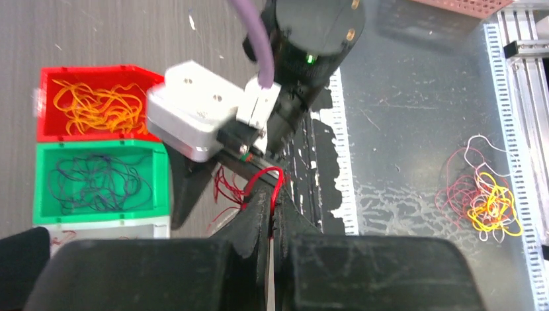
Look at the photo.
What's the range from the camera to point (528, 59)? Tell me briefly.
Estimated at 62.5 cm.
which is nearer, point (40, 145) or point (104, 167)
Answer in a sentence.
That's point (40, 145).
Point (470, 251) — depth? Answer in a sentence.
It's roughly 55.0 cm from the lens.
I'd like the distance from the camera to point (30, 280). Answer in a sentence.
That's 30.8 cm.
I want to know how far point (440, 83) is from point (528, 59). Tell me briefly.
About 22.6 cm.
How far away from the viewer does point (198, 23) sit? Tell me briefly.
Close to 55.9 cm.
Compute the depth of point (440, 83) in camera coordinates. Tell me briefly.
Estimated at 59.3 cm.
